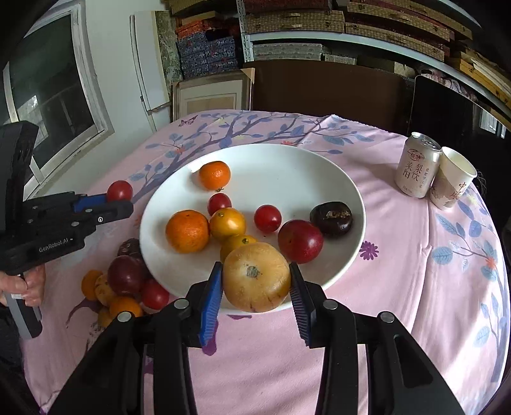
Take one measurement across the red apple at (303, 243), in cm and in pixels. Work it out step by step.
Physical span ≈ 4.1 cm
Endpoints: (281, 228), (318, 254)
Span in pixels = √((318 - 281)² + (254 - 228)²) = 45 px
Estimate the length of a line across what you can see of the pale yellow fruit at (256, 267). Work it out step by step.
Physical span ≈ 4.0 cm
Endpoints: (256, 242), (256, 312)
Span in pixels = 312 - 242 = 70 px
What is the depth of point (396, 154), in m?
0.313
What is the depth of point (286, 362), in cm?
12.8
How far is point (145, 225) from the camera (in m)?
0.201
